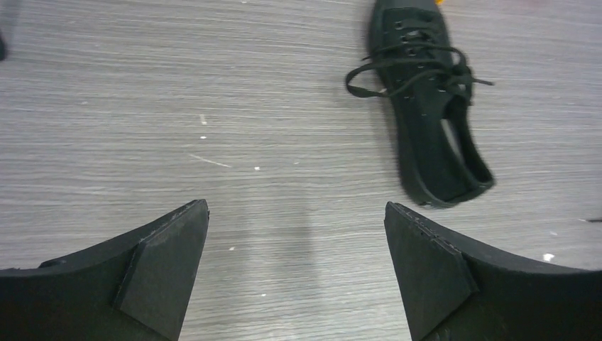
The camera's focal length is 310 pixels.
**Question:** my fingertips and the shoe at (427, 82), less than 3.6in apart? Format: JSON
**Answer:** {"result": false}

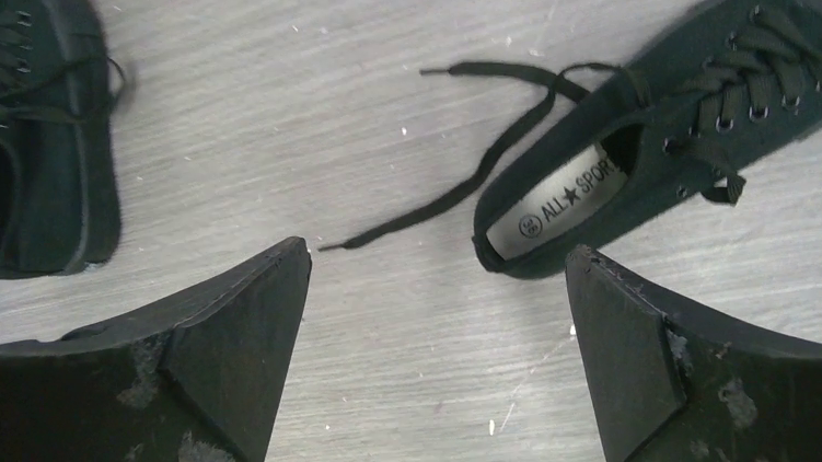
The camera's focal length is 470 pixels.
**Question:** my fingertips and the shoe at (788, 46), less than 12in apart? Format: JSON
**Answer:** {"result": true}

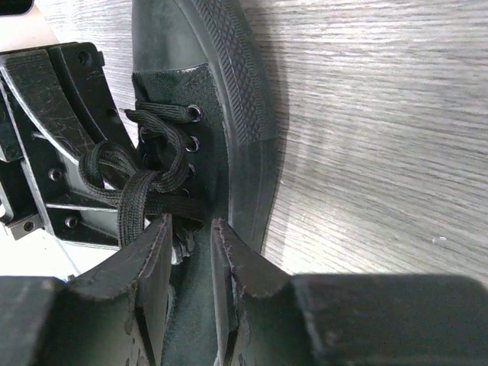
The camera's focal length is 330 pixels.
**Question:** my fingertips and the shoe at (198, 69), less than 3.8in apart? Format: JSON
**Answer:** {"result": true}

